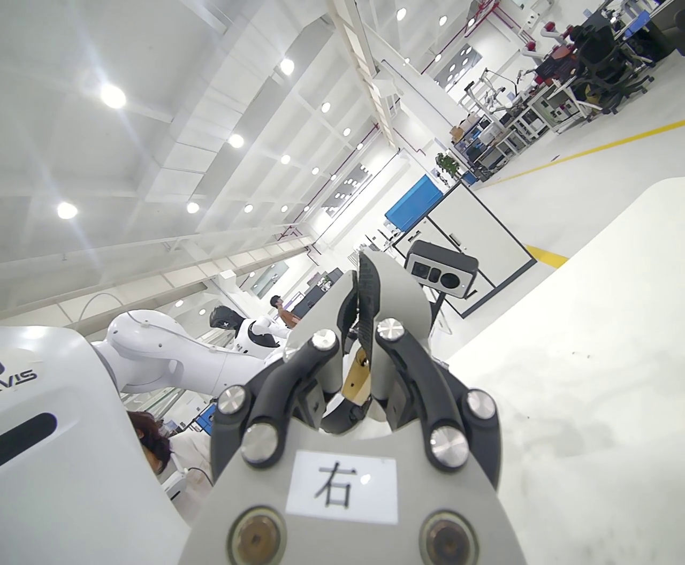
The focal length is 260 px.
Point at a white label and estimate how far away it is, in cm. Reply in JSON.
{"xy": [329, 485], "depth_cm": 5.0}
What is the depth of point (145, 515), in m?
0.246
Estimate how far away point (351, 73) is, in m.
4.894
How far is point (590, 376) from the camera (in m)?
0.293
